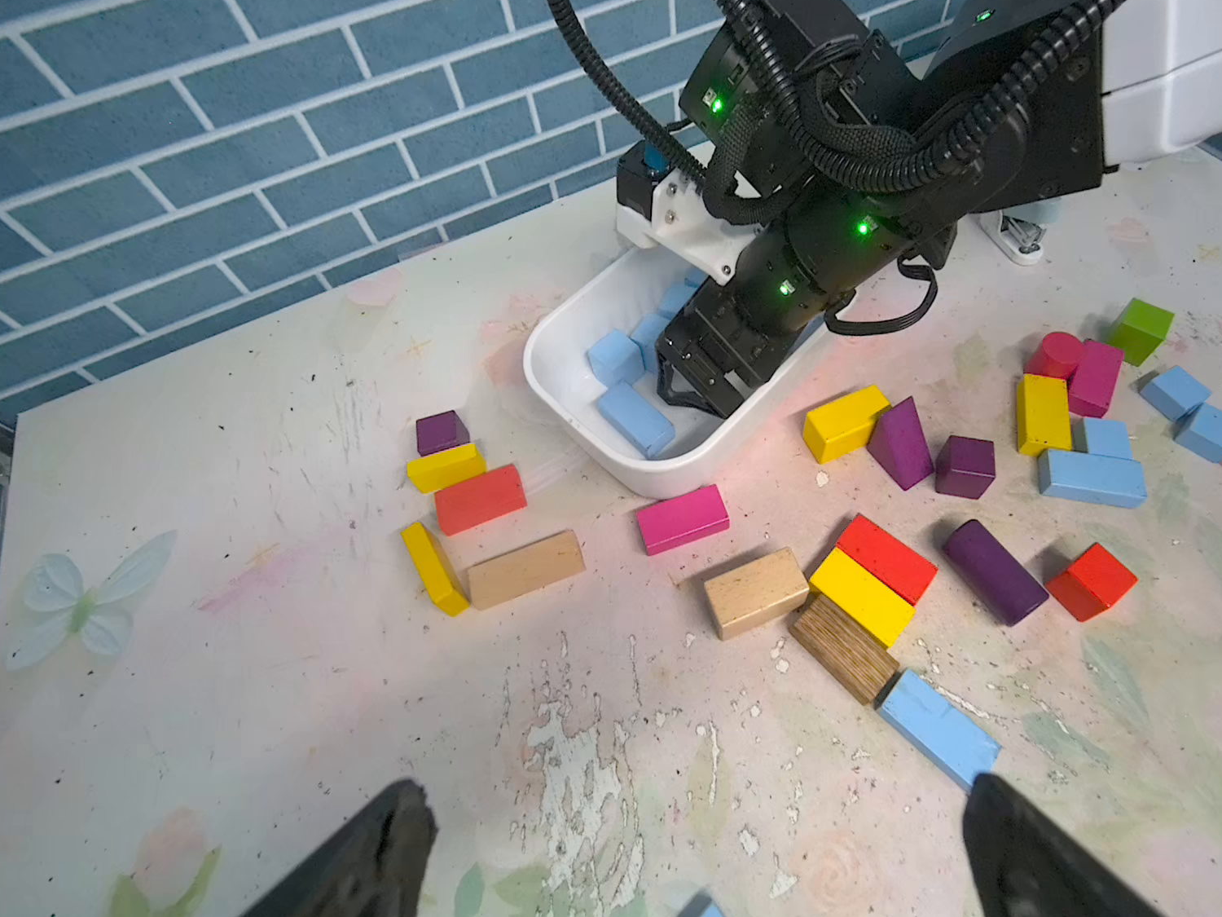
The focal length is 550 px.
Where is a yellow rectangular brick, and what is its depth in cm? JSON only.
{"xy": [837, 425], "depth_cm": 38.5}
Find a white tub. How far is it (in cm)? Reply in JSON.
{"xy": [631, 283], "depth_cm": 43.1}
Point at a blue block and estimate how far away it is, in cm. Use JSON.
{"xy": [1077, 476], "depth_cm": 37.1}
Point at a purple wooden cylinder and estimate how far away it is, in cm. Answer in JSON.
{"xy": [990, 568], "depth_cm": 33.3}
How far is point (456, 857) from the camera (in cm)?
29.9
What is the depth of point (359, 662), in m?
0.352
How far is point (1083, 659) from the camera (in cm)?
33.2
